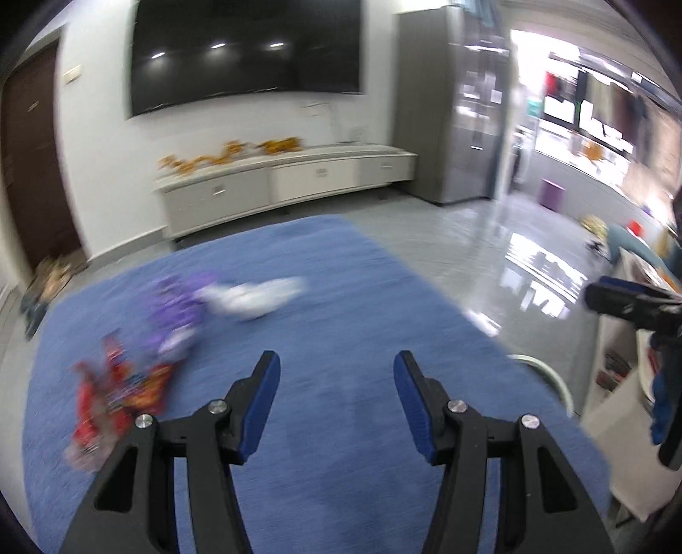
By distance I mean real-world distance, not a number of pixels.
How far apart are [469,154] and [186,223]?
2161 millimetres

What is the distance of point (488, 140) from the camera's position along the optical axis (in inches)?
74.01

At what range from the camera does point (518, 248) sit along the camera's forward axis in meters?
1.526

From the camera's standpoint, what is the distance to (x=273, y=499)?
0.437ft

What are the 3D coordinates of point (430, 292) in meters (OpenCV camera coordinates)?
(0.117, 0.009, 0.319)

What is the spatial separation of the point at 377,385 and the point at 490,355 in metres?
0.131

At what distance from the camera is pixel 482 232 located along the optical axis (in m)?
1.671

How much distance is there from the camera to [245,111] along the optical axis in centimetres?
127.7

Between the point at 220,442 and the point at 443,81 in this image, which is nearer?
the point at 220,442

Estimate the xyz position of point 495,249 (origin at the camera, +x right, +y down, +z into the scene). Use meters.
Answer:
(1.016, -0.235, 1.475)

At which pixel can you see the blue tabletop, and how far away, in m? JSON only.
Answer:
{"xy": [341, 298], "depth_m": 0.305}

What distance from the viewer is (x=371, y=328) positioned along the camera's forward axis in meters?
0.269

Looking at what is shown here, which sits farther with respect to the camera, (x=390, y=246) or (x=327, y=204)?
(x=327, y=204)

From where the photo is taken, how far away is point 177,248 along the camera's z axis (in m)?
1.259

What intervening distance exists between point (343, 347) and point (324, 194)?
5.122 ft

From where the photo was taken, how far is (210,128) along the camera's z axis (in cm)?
121.2

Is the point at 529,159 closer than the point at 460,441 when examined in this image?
No

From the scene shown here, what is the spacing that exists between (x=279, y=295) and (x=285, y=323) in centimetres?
3.1
